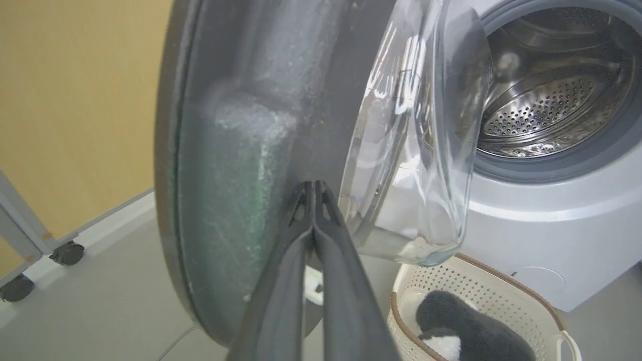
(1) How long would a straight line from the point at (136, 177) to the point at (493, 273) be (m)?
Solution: 0.952 metres.
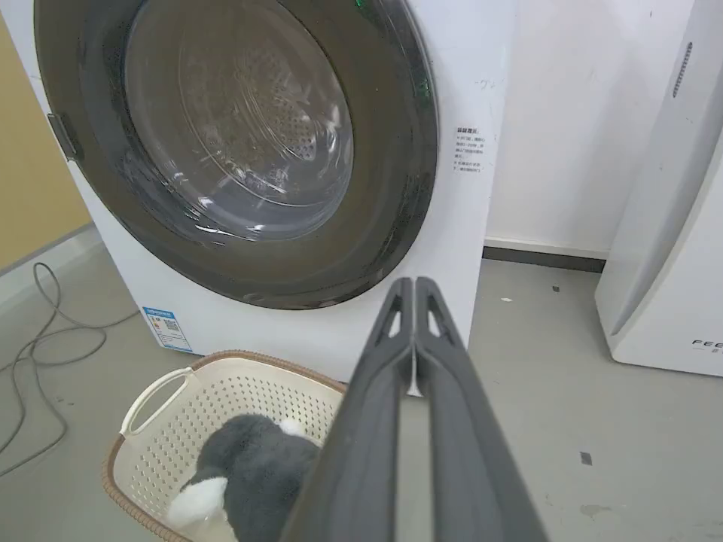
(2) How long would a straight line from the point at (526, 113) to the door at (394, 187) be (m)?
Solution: 0.565 metres.
